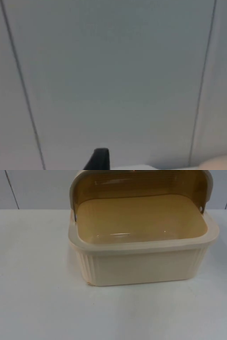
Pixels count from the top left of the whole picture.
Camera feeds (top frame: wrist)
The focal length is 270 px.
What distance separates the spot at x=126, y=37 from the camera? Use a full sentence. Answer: From the lens, the spot at x=126, y=37 is about 21.3 in away.
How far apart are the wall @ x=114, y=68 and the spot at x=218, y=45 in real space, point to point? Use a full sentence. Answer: The Euclidean distance from the wall @ x=114, y=68 to the spot at x=218, y=45 measures 8.9 in.
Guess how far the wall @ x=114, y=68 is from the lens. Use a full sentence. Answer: The distance between the lens and the wall @ x=114, y=68 is 22.6 in.
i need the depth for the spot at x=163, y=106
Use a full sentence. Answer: The spot at x=163, y=106 sits 25.6 in from the camera.
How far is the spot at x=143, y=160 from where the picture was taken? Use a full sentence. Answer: The spot at x=143, y=160 lies at roughly 29.3 in from the camera.
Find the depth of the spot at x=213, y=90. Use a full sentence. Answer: The estimated depth of the spot at x=213, y=90 from the camera is 25.4 in.
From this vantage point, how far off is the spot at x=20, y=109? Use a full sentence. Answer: The z-distance from the camera to the spot at x=20, y=109 is 23.5 in.
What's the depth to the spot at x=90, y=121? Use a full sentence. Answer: The camera sees the spot at x=90, y=121 at a depth of 25.3 in.
